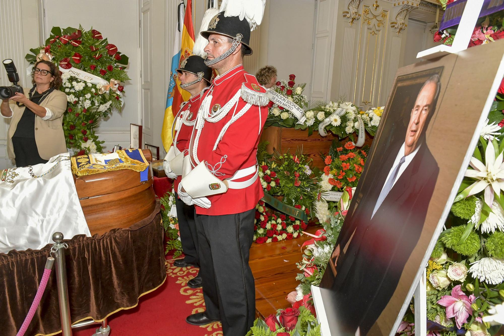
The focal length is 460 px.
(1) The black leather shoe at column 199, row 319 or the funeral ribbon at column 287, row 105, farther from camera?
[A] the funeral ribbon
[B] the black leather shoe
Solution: [A] the funeral ribbon
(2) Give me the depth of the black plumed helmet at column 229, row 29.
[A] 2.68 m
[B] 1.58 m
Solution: [A] 2.68 m
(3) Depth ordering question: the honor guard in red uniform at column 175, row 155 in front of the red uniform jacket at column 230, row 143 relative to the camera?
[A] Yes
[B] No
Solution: [B] No
